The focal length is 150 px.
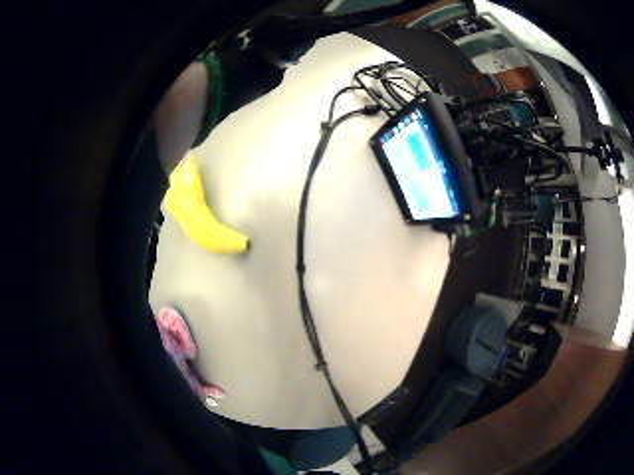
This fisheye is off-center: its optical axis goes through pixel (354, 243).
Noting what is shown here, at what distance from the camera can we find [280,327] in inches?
6.18

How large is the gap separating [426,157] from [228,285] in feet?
0.823

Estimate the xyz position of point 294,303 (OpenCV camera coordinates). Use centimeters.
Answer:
(-7.1, 7.2, 16.1)

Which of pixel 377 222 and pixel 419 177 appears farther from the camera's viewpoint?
pixel 377 222

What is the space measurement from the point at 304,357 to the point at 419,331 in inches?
8.07

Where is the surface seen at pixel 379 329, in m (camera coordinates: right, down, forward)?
(0.038, 0.134, 0.209)

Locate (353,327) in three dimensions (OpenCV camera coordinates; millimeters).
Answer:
(-1, 120, 193)

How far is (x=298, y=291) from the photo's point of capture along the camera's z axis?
165 mm

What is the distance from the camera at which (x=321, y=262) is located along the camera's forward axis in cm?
17.5

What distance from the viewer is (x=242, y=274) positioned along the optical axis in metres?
0.141

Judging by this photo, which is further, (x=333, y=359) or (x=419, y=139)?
(x=333, y=359)

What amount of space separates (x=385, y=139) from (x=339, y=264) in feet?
0.528

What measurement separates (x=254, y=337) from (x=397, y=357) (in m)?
0.241

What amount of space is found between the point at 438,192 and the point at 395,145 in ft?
0.236

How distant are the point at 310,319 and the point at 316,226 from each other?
112 millimetres

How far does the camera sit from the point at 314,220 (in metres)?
0.170

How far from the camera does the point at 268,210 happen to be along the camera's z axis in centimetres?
14.8

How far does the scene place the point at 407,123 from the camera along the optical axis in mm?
112

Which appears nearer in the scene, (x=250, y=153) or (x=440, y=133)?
(x=440, y=133)

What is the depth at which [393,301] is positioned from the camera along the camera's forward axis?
216 mm

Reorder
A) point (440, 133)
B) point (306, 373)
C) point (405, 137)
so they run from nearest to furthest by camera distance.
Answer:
point (440, 133)
point (405, 137)
point (306, 373)

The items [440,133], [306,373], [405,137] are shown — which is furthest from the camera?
[306,373]

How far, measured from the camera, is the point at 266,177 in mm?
144
